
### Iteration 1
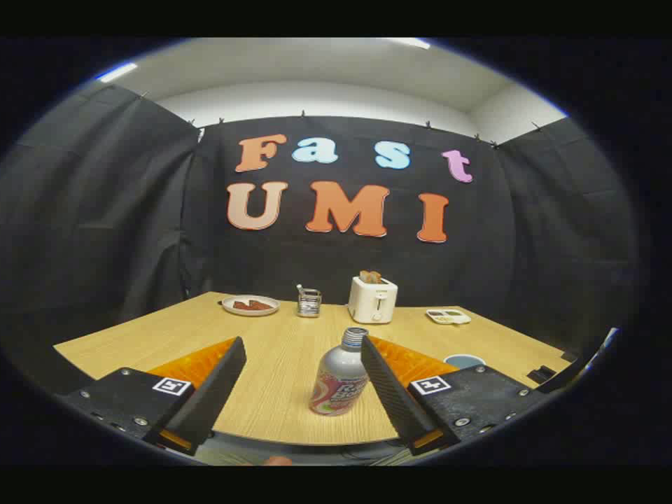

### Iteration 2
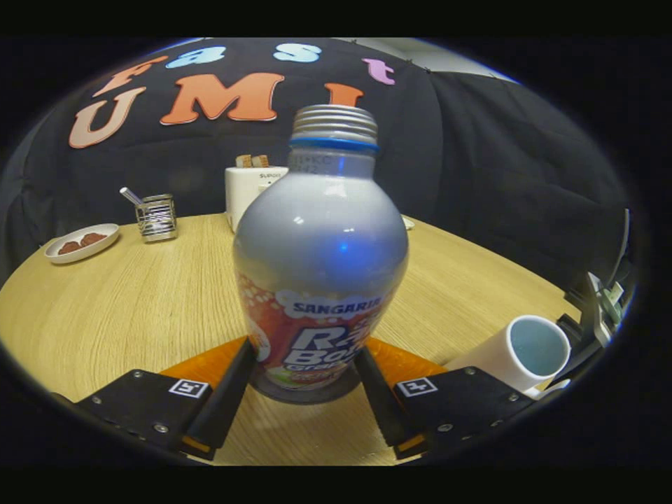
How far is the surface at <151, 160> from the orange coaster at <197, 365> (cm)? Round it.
56
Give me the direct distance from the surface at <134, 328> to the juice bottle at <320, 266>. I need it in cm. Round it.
18
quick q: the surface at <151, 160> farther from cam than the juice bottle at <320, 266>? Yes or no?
yes
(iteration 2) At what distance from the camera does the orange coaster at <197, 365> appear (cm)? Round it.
7
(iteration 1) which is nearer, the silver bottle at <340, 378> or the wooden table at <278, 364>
silver bottle
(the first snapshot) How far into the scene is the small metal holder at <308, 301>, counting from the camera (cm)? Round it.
58
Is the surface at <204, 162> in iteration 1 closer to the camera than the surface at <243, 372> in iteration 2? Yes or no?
no
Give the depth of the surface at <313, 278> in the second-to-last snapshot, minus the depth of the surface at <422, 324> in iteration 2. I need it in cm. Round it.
60
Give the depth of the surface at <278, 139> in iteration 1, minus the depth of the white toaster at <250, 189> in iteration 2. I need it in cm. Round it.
48
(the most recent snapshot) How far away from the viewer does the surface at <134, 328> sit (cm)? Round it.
11
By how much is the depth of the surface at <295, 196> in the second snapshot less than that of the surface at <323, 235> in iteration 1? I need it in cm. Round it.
72
